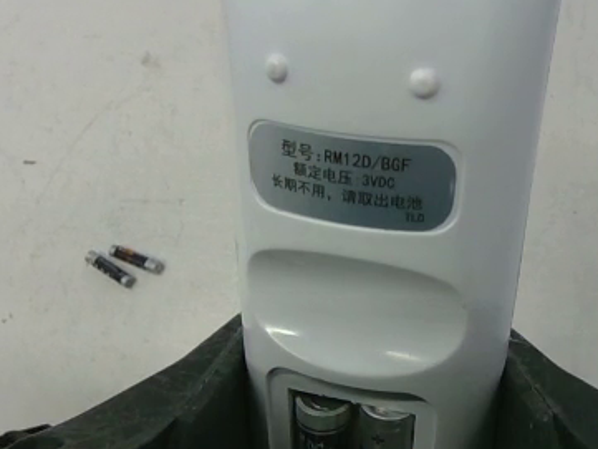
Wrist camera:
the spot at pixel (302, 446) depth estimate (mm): 102
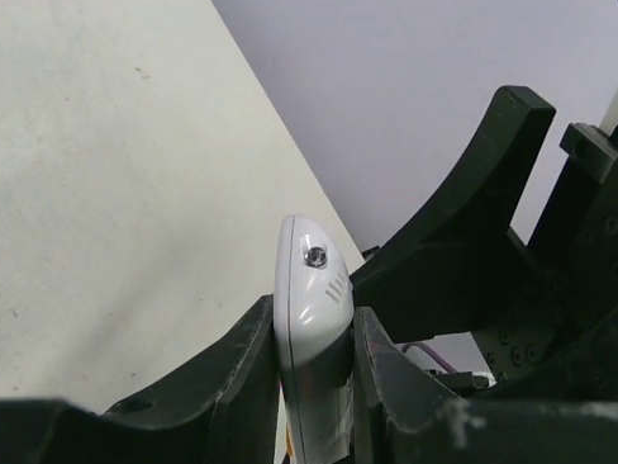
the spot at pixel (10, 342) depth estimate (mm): 266
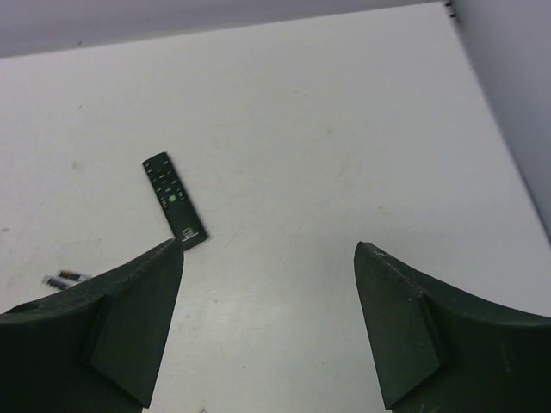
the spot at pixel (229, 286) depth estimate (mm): 410
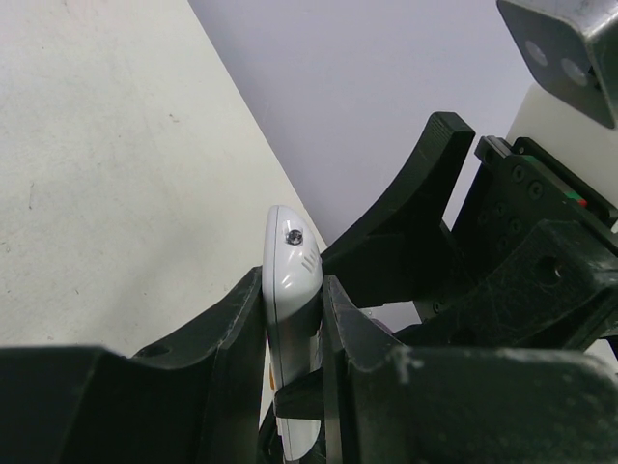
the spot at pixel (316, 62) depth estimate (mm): 567
